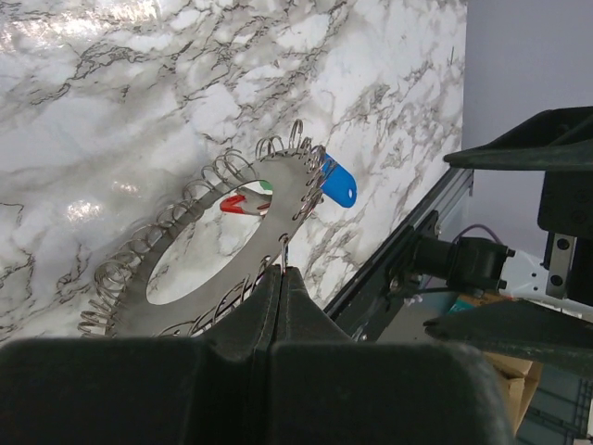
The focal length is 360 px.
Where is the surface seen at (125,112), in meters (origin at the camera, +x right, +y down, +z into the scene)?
(-0.102, -0.067, 0.212)

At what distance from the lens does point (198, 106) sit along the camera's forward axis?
0.818 feet

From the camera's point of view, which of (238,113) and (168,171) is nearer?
(168,171)

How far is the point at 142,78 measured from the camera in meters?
0.216

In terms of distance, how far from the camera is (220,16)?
24.8 centimetres

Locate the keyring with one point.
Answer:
(199, 269)

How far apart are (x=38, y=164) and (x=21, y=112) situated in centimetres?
2.5

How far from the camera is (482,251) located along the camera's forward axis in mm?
528

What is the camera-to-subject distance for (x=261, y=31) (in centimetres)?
27.9

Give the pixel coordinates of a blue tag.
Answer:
[338, 185]

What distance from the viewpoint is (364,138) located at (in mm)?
430

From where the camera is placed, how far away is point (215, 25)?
246 millimetres

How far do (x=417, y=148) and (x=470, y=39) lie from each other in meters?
0.287

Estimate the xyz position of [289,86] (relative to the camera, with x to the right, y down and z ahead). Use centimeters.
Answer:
(-0.8, -12.2, 31.5)

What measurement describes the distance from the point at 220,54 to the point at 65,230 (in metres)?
0.154

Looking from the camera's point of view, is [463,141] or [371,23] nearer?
[371,23]

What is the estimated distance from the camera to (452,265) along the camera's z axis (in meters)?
0.562

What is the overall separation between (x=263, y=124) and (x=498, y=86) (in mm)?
589

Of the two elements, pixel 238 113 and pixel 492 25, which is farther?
pixel 492 25
